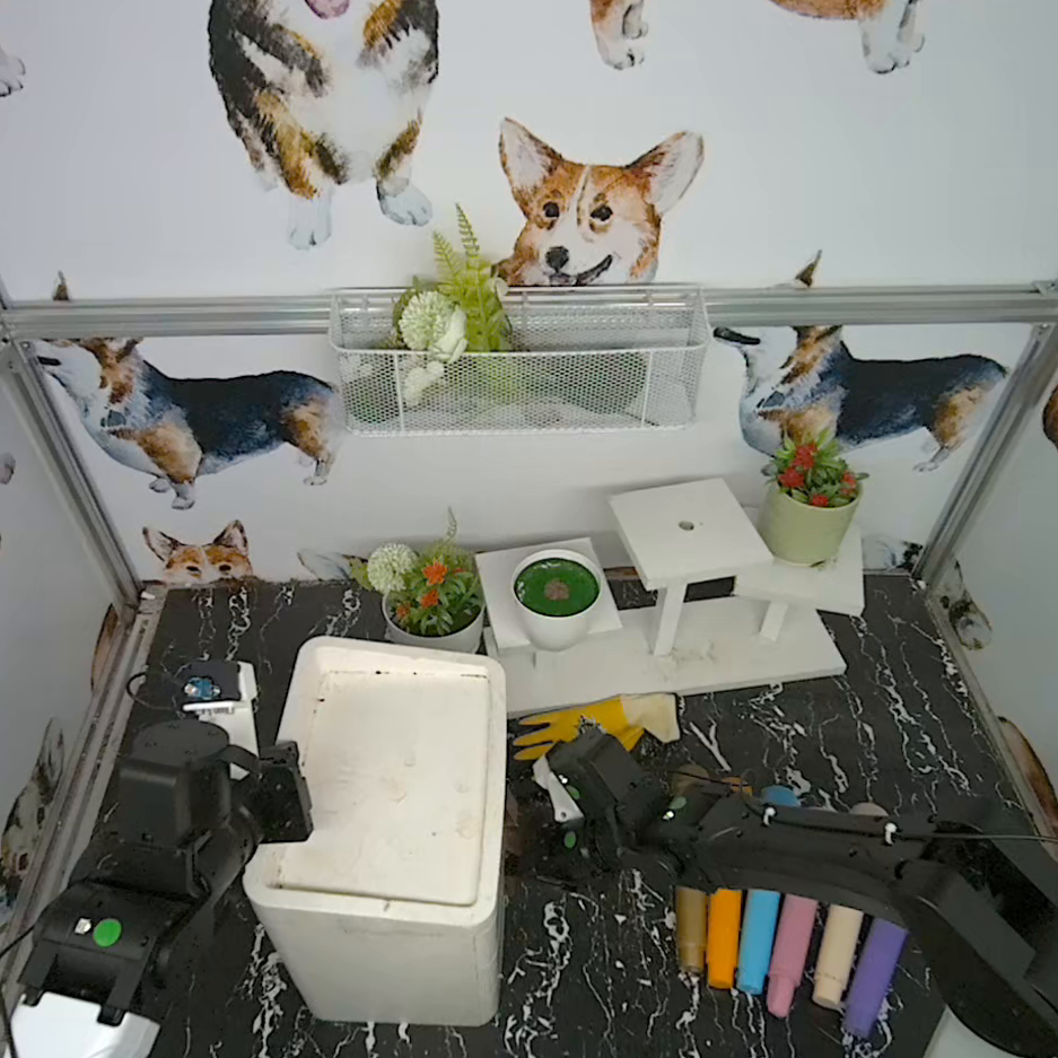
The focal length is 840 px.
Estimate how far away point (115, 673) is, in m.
1.18
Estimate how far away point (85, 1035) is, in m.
0.45
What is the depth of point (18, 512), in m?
0.92
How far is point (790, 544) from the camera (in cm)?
101.6
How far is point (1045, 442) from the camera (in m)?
1.03
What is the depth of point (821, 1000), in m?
0.85
